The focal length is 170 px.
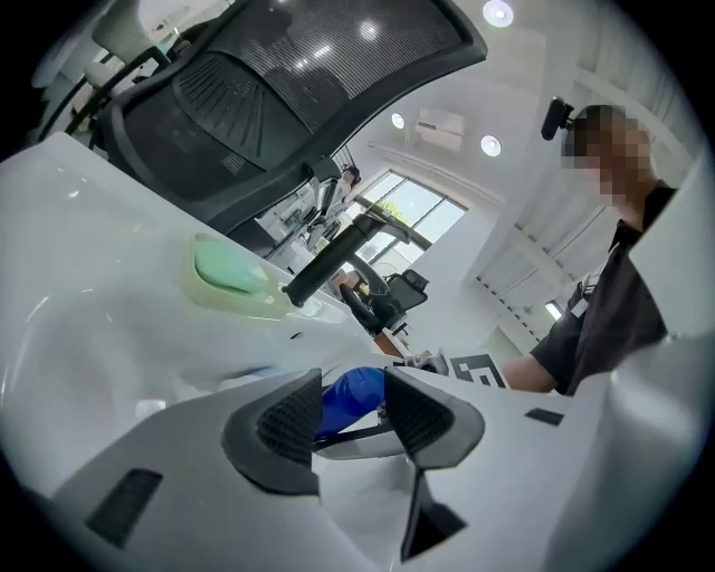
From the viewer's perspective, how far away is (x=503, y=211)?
143.3 centimetres

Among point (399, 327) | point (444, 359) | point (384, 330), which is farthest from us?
point (399, 327)

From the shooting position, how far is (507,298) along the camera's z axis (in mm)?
2666

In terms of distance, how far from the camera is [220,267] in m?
0.128

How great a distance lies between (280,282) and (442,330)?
375.3cm

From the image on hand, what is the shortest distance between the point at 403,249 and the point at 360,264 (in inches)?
174.83

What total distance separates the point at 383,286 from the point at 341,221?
17.342ft

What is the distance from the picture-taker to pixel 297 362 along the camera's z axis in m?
0.273

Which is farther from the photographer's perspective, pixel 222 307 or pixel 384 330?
pixel 384 330

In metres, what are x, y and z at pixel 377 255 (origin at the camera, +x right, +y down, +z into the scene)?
(0.696, -0.875, 4.608)

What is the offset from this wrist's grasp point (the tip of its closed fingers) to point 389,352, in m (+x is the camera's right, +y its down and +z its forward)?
(0.282, 0.456, 1.135)

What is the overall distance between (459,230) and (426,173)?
2.249 meters

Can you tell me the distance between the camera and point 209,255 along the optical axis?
122mm

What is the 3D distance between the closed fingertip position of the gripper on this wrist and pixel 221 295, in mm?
127

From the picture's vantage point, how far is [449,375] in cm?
13.9

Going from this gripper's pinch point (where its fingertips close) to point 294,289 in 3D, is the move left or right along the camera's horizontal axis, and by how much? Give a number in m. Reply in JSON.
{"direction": "left", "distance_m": 0.096}

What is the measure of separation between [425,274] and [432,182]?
2982mm

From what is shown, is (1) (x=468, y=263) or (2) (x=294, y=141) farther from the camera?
(1) (x=468, y=263)

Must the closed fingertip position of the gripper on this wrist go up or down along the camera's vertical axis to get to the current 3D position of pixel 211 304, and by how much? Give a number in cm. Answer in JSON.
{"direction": "up", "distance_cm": 3.9}

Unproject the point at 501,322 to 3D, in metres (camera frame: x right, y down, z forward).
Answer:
(3.166, 0.756, 2.873)

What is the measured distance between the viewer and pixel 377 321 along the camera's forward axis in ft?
4.674

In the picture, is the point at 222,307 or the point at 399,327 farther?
the point at 399,327

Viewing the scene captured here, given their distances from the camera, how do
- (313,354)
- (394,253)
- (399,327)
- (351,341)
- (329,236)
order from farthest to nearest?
(329,236) → (394,253) → (399,327) → (351,341) → (313,354)

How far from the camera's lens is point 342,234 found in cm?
25.0

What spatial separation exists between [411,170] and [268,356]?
244.22 inches

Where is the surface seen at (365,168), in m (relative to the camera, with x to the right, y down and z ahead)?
(0.487, -4.136, 5.173)

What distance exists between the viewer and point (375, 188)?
208.00 inches
